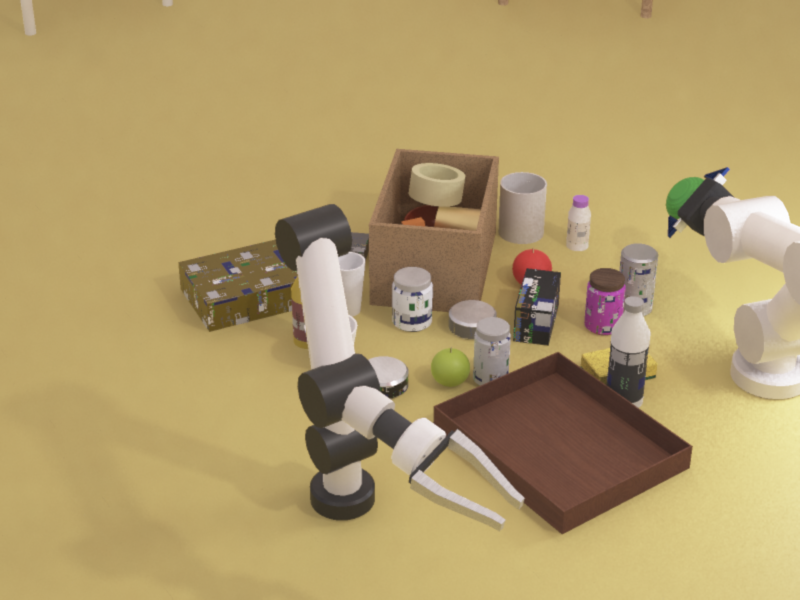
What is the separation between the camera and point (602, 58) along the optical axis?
3675 mm

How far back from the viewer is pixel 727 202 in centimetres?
255.9

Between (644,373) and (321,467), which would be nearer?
(321,467)

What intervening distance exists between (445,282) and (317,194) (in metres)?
0.51

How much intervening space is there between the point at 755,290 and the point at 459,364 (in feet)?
2.12

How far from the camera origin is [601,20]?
3.88 metres

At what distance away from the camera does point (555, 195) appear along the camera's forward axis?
121.41 inches

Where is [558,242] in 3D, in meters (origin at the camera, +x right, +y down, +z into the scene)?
(0.311, -0.113, 2.923)

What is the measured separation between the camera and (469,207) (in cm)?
292.0

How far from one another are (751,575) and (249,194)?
1394 millimetres

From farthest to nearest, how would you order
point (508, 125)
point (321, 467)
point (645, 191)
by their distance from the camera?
point (508, 125) → point (645, 191) → point (321, 467)

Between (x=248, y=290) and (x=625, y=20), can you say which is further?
(x=625, y=20)

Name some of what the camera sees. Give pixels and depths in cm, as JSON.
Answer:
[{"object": "mug", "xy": [522, 207], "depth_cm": 287.3}, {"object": "can", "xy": [468, 317], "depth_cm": 263.3}]

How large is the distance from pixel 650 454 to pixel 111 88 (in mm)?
1749

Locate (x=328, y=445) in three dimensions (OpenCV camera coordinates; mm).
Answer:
(-104, 211, 2157)

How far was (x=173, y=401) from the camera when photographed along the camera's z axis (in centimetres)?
248.1

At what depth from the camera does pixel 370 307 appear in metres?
2.72

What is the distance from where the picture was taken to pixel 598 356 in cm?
254.0
